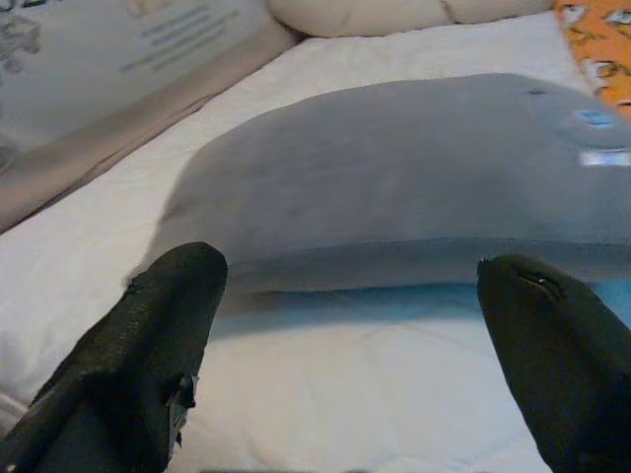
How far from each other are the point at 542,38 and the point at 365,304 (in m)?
0.750

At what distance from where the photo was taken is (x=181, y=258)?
0.294 ft

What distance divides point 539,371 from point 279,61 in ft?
3.539

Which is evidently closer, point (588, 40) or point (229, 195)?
point (229, 195)

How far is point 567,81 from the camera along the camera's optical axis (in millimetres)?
630

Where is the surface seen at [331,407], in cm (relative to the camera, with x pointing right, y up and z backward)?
(0.9, -12.5, -29.4)

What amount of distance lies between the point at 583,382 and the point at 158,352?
68 mm

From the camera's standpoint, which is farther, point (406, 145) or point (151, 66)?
point (151, 66)

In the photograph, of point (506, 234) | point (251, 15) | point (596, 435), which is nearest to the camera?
point (596, 435)

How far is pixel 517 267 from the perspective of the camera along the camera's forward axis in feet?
0.281

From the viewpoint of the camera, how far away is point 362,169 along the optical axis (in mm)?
281

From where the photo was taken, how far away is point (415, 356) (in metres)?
0.305

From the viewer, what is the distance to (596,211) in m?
0.240

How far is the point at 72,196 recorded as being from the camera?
63.1cm

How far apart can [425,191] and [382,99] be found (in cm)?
9.9

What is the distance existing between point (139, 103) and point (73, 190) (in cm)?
23.0

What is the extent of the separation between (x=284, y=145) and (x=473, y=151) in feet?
0.443

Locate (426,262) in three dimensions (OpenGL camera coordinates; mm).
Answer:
(74, -18, -280)

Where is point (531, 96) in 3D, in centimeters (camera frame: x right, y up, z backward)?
(15.7, 10.4, -29.7)

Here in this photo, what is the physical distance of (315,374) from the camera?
0.313 meters

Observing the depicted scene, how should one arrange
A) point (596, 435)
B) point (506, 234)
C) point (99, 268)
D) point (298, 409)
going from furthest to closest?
point (99, 268) → point (298, 409) → point (506, 234) → point (596, 435)

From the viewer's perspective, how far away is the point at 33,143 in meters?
0.633

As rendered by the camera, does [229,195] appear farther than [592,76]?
No
